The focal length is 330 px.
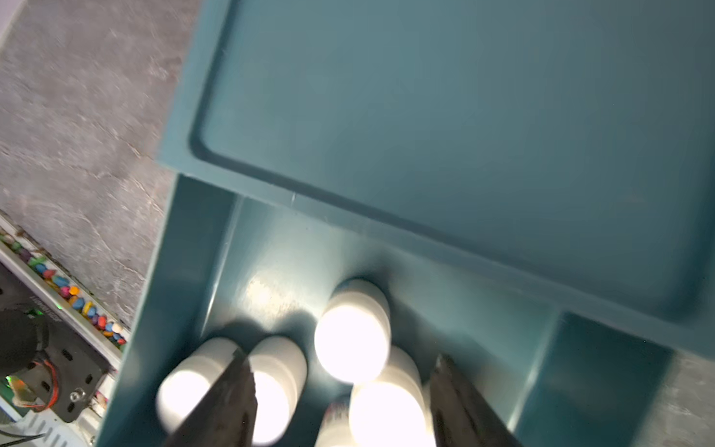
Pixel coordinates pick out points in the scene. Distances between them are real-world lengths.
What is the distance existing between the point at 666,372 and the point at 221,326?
0.189m

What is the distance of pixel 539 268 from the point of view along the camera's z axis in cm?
10.1

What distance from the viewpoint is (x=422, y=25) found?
9.9 cm

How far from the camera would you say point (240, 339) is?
18.5 centimetres

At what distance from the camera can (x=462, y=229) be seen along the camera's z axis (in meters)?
0.101

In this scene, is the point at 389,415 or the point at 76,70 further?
the point at 76,70

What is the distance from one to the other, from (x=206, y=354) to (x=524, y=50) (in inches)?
7.30

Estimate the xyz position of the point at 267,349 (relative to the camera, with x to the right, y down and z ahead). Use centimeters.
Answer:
(-4.6, 5.9, 17.0)

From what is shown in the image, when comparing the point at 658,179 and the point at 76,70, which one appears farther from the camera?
the point at 76,70

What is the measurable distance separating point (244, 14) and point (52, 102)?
1.290ft

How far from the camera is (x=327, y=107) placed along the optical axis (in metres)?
0.102

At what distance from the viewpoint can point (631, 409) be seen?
0.413ft

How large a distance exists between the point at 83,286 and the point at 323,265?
1.098 feet

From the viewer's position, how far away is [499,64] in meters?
0.098

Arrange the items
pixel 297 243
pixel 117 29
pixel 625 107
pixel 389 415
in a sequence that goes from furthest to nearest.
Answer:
pixel 117 29 → pixel 297 243 → pixel 389 415 → pixel 625 107

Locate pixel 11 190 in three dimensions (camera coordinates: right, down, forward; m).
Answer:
(-0.396, -0.035, 0.347)

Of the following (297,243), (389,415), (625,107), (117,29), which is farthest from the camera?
(117,29)

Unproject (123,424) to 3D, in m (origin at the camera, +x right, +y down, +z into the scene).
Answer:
(-0.109, 0.086, 0.153)

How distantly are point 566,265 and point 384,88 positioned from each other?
0.238 ft

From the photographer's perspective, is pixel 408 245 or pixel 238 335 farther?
pixel 238 335

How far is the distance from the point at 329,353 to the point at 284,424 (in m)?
0.041

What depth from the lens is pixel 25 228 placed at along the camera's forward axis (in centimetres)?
34.9

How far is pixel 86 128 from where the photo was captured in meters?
0.338
